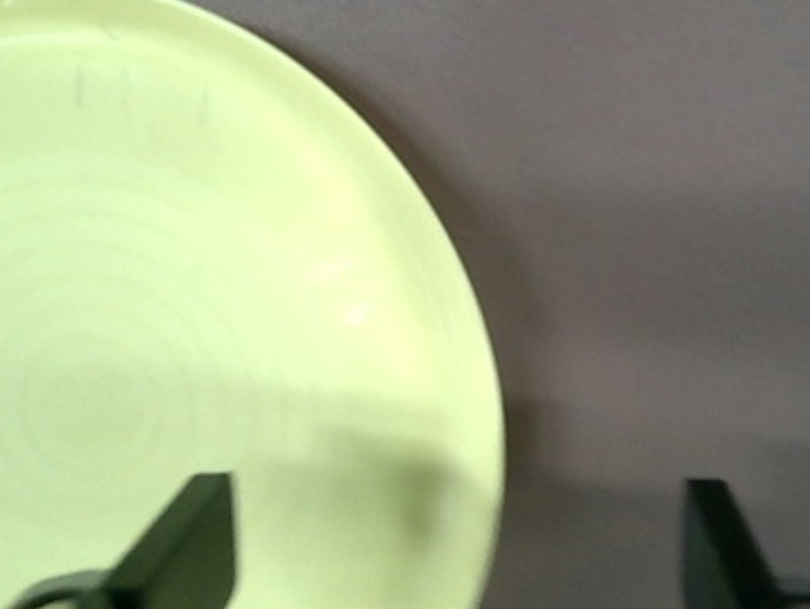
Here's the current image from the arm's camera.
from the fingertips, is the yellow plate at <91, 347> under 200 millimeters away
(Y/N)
Y
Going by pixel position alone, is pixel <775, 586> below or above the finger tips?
below
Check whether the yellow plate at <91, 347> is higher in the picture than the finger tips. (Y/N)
Y
